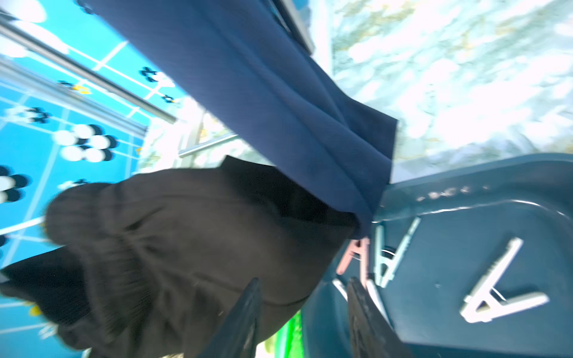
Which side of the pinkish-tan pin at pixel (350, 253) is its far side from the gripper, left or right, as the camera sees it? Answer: right
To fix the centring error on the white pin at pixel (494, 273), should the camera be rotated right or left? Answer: right
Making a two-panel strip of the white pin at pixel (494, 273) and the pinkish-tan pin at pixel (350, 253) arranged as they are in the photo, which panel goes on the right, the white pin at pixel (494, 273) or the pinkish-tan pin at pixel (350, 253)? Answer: the white pin
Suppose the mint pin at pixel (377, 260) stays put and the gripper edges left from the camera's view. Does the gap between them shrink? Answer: no
